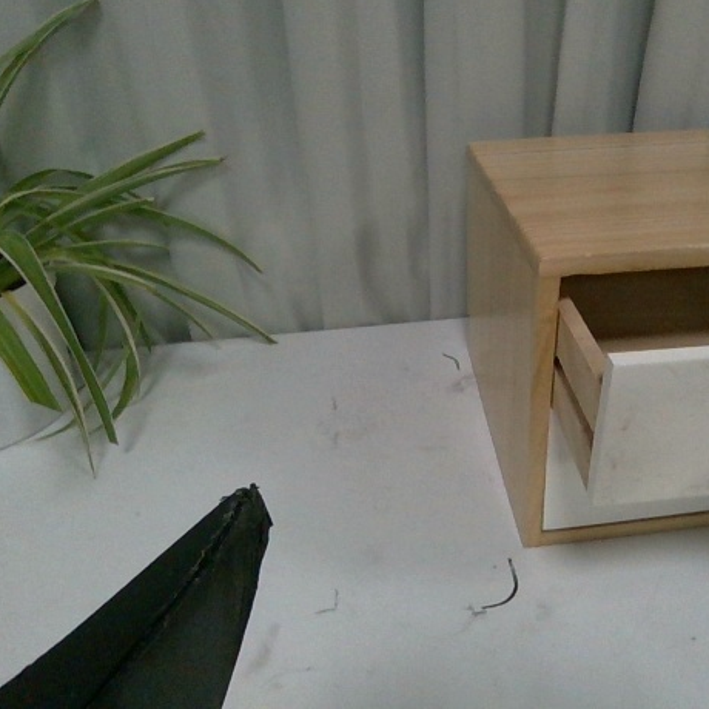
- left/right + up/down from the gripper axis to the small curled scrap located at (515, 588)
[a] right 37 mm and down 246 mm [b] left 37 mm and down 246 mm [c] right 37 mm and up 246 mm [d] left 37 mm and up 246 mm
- [a] right 37 mm and down 246 mm
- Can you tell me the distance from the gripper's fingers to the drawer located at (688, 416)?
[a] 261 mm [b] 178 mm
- [b] 178 mm
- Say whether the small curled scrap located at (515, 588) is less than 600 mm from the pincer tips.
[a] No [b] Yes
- [b] Yes
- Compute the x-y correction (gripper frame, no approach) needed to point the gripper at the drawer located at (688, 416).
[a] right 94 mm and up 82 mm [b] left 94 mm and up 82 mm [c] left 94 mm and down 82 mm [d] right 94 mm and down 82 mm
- [d] right 94 mm and down 82 mm
